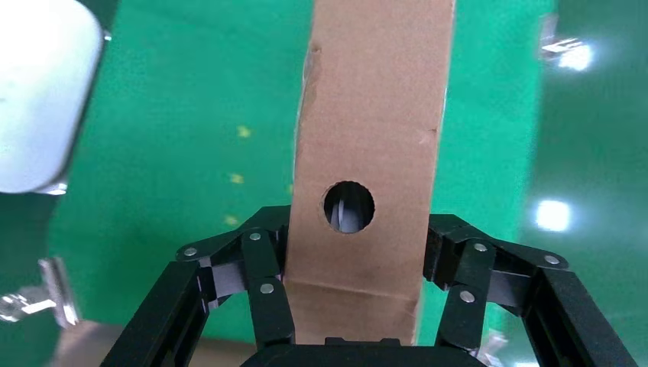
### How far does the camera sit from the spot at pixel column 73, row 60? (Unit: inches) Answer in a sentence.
It's 16.5 inches away.

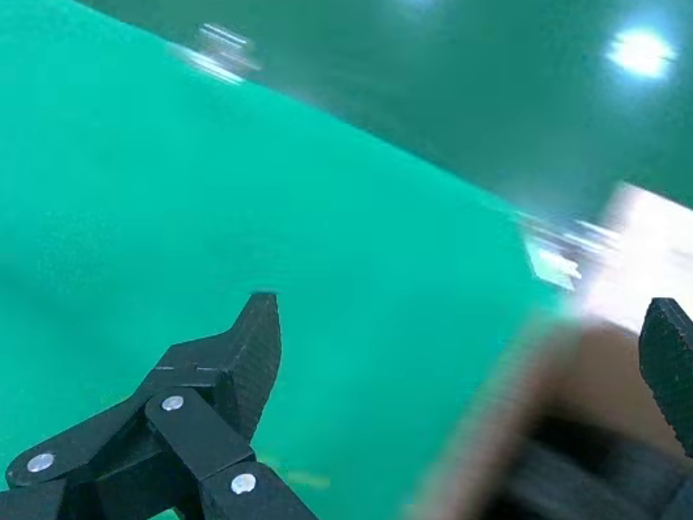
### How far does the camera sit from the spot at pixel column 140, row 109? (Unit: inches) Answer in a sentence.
It's 29.8 inches away.

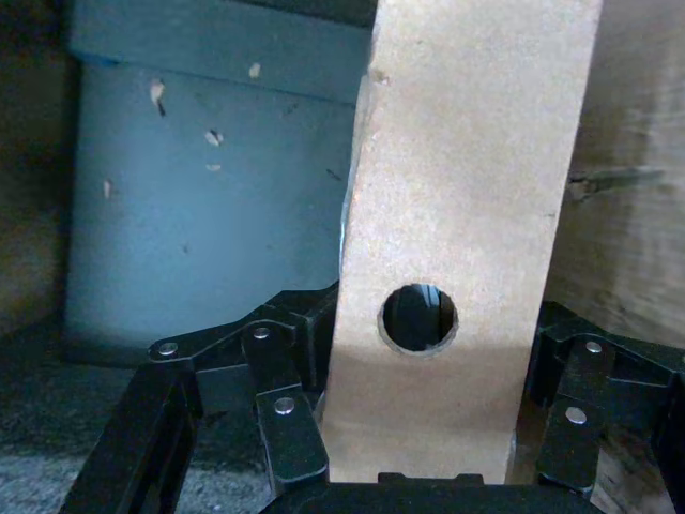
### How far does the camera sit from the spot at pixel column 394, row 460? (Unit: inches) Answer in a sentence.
It's 4.9 inches away.

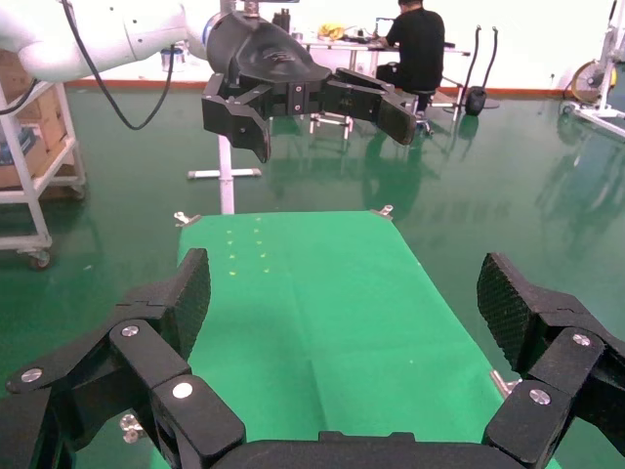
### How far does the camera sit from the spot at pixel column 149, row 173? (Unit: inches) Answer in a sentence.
It's 119.3 inches away.

